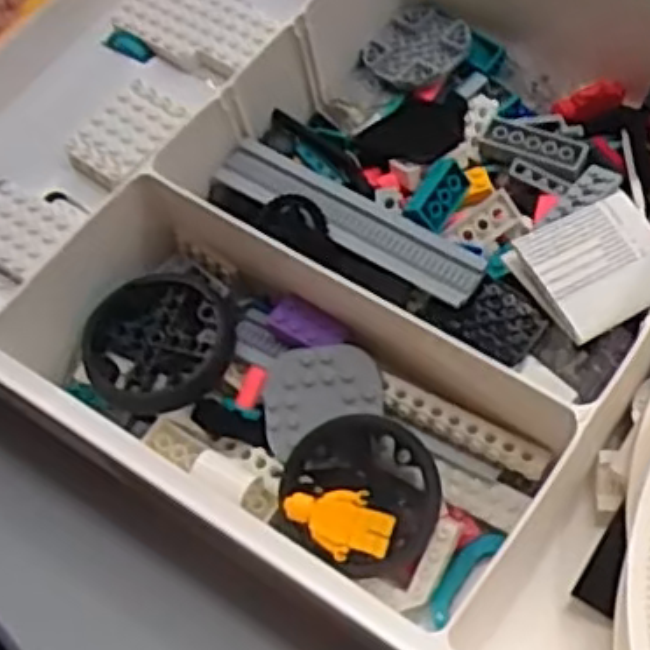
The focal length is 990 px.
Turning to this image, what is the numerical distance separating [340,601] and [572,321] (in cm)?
14.1

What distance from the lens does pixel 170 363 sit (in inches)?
16.19

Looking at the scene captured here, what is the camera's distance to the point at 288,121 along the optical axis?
466 mm

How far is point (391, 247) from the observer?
16.30 inches

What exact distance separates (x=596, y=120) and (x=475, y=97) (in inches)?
2.26

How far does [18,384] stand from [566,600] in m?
0.215

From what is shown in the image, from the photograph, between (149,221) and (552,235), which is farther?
(149,221)

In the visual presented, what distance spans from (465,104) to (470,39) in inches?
1.55

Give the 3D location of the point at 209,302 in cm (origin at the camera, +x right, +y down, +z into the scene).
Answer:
(-4.5, -0.9, 41.5)

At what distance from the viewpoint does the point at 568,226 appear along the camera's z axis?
395 mm

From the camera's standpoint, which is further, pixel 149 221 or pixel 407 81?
pixel 407 81

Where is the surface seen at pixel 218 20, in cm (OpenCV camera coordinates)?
(-4.6, -13.6, 47.0)

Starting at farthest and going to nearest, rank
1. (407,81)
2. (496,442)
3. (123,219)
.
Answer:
(407,81), (123,219), (496,442)

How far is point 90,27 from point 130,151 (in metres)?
0.083

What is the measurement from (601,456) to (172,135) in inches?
8.78

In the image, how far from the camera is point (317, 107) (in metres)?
0.490

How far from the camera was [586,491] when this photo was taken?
1.247 feet

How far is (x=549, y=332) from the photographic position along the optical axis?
15.31 inches

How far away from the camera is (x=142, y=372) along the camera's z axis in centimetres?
41.5

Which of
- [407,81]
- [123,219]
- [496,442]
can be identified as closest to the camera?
[496,442]

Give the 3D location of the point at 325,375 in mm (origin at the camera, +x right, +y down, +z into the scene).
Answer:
(1, 20, 390)

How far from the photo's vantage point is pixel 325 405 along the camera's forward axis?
390 millimetres
